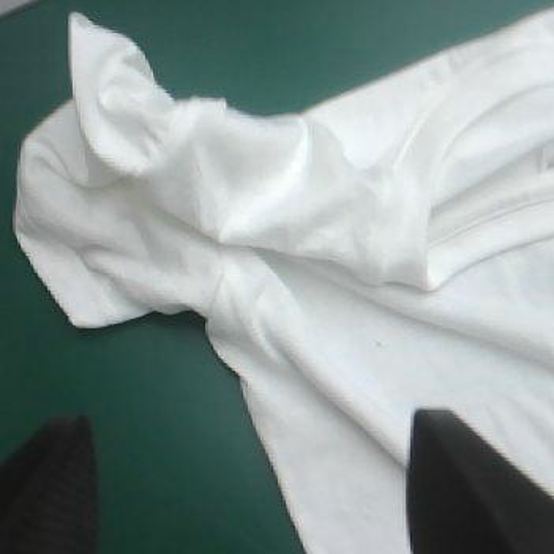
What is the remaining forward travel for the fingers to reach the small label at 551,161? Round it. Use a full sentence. The remaining forward travel before the fingers are even with the small label at 551,161 is 0.26 m.
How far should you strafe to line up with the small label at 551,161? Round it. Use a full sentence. Centering the tool tip on the small label at 551,161 calls for a sideways translation of 0.14 m to the right.
